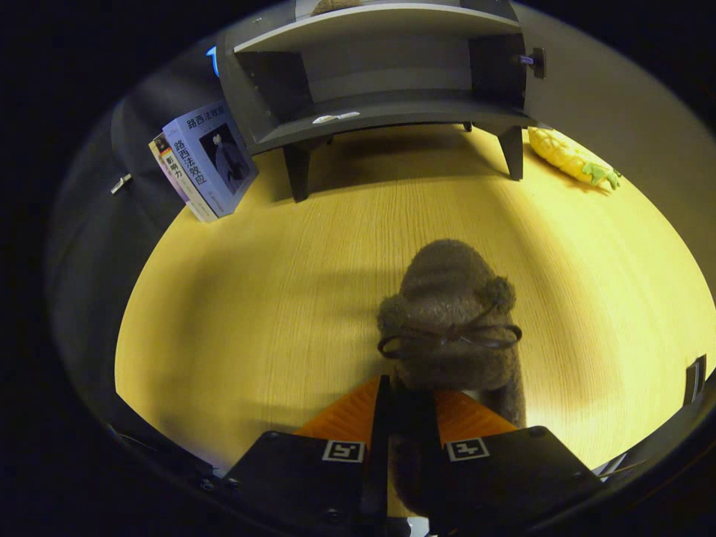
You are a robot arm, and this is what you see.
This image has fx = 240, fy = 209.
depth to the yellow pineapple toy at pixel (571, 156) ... 23.2 centimeters
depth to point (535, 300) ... 19.2 centimeters
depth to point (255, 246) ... 33.3 centimeters
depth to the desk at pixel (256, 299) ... 27.3 centimeters
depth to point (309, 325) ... 23.8 centimeters
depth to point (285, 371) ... 21.2 centimeters
